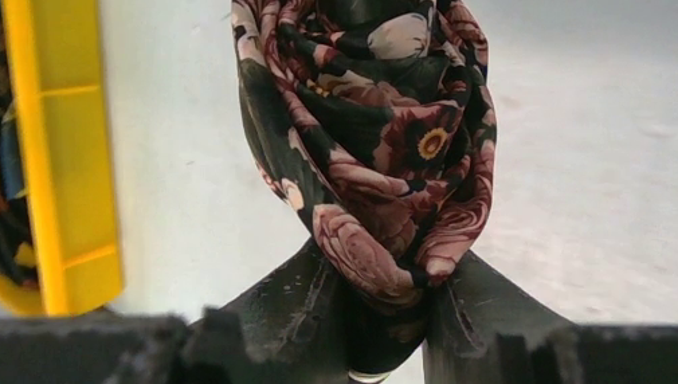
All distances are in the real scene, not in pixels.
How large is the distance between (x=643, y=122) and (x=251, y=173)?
0.218 metres

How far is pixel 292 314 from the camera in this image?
84mm

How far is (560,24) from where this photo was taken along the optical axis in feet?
0.673

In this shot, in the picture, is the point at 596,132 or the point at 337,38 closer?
the point at 337,38

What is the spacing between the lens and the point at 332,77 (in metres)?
0.111

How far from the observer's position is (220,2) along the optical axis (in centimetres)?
32.5

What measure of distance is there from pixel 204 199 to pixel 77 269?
12.8 centimetres

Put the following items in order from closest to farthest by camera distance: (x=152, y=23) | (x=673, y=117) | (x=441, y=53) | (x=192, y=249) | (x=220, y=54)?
(x=441, y=53), (x=673, y=117), (x=220, y=54), (x=152, y=23), (x=192, y=249)

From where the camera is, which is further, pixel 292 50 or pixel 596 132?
pixel 596 132

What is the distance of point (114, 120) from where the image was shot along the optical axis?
432 mm

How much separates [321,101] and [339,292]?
36 millimetres

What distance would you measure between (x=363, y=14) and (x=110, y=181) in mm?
376

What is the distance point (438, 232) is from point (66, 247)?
15.25 inches

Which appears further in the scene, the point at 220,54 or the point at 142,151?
the point at 142,151

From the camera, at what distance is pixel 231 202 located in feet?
1.195

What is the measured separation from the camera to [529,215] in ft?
0.767

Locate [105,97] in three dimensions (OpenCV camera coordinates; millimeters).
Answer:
(-169, -70, 431)

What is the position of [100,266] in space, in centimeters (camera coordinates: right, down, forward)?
(-18.0, 5.5, 45.7)

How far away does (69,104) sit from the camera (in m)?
0.406

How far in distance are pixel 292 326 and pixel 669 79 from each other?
0.169 m

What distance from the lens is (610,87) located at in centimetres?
19.9

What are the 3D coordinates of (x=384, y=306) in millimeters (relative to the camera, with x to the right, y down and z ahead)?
(8, 20, 103)

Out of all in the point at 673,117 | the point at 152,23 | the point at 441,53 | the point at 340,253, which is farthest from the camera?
the point at 152,23
